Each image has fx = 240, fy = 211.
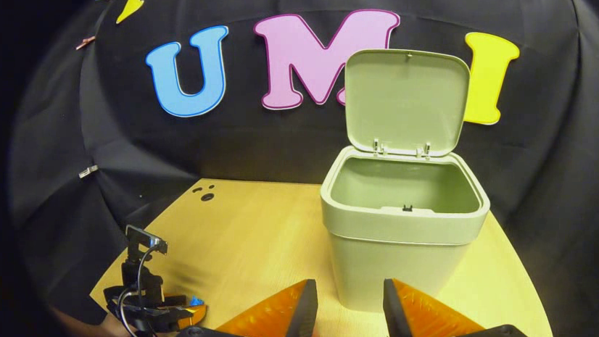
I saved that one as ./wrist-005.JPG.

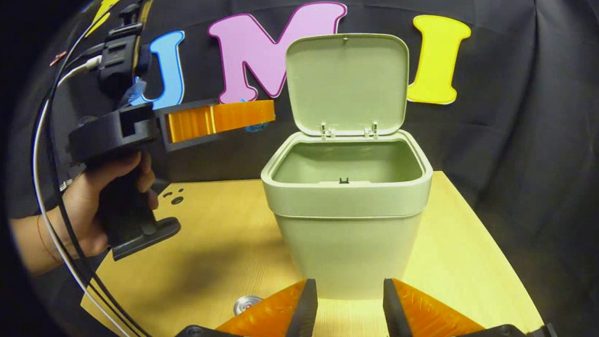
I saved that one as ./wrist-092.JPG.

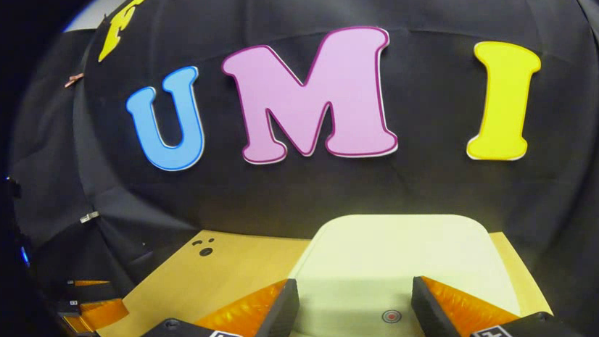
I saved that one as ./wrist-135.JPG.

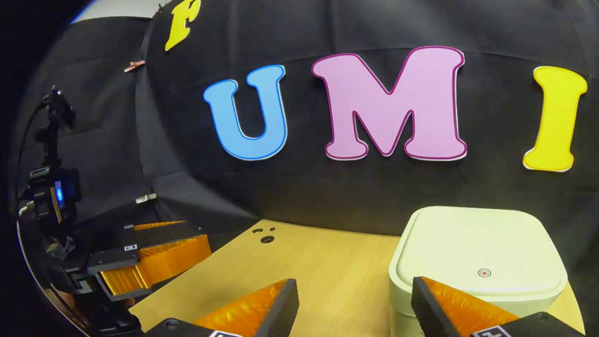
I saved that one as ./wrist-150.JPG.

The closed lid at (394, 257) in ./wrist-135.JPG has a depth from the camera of 7.5 inches.
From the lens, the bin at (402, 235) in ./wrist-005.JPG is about 8.7 inches away.
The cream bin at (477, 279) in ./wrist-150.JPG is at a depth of 5.7 inches.
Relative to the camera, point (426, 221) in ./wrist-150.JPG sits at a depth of 10.8 inches.
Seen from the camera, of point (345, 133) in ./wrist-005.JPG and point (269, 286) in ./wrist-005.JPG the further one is point (345, 133) in ./wrist-005.JPG.
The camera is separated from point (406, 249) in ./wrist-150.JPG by 8.8 inches.
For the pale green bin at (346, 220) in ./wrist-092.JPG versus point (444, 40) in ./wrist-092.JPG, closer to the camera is the pale green bin at (346, 220) in ./wrist-092.JPG.
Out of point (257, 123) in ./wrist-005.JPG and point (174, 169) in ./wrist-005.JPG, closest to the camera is point (257, 123) in ./wrist-005.JPG.
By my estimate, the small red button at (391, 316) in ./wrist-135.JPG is 4.9 inches from the camera.
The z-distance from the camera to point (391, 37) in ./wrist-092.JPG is 10.8 inches.
